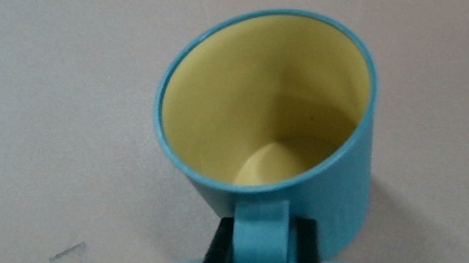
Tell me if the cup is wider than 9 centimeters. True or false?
False
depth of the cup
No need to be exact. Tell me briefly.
The depth is 21 centimeters.
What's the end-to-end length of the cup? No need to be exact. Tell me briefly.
Around 11 centimeters, longest side.
